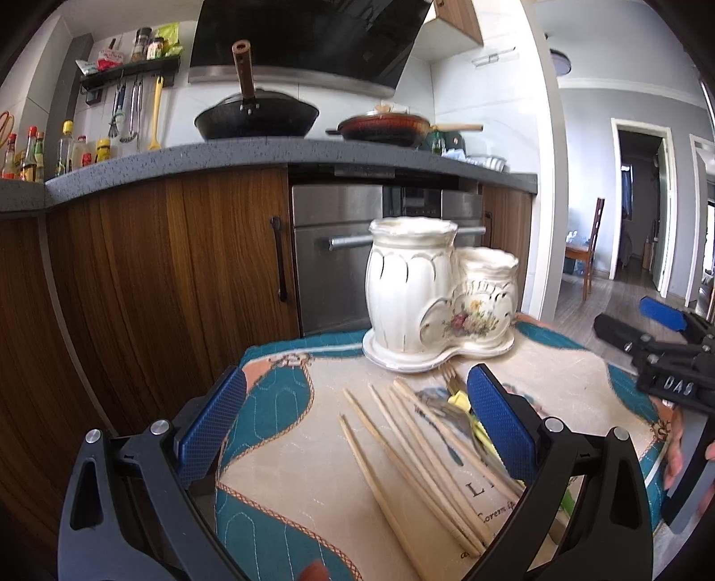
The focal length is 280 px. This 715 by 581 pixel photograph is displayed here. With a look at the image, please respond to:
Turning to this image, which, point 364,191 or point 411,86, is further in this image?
point 411,86

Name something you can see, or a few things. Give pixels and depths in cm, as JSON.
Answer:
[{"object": "chopsticks", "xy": [416, 452], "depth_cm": 18.2}]

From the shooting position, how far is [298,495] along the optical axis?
0.145 m

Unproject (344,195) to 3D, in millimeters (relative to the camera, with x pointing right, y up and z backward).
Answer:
(-19, 190, -510)

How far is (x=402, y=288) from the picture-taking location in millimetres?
232

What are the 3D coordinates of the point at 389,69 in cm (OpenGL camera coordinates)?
(15.4, 98.4, -90.7)

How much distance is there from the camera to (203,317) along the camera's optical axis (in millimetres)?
425

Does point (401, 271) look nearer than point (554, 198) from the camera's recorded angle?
Yes

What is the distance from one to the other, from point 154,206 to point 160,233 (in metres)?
0.046

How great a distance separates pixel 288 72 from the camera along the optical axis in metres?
0.772

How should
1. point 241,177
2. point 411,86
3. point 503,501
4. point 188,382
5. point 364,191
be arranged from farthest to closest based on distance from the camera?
point 411,86 → point 364,191 → point 188,382 → point 241,177 → point 503,501

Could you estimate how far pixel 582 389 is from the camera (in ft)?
0.681

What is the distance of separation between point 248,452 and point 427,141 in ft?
4.167

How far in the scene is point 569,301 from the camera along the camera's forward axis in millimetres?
1755

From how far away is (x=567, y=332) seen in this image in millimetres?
1305

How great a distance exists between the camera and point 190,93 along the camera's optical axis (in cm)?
66.5

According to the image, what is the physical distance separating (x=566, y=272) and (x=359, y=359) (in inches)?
130.42

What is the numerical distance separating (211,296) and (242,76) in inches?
16.66
